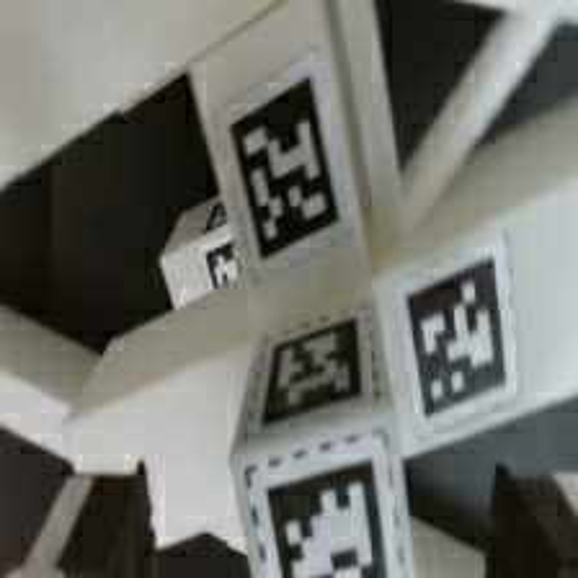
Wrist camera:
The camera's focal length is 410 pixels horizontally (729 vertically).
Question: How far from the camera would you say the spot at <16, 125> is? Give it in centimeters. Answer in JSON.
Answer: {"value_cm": 9.9}

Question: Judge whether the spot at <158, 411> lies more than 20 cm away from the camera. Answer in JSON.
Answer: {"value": false}

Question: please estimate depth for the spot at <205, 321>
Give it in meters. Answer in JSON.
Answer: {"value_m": 0.118}

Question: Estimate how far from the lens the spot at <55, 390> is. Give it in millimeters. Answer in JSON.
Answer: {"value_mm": 217}

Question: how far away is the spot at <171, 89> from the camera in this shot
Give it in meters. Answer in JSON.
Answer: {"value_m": 0.200}

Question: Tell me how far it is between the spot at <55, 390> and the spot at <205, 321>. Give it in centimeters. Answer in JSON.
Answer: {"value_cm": 14.3}

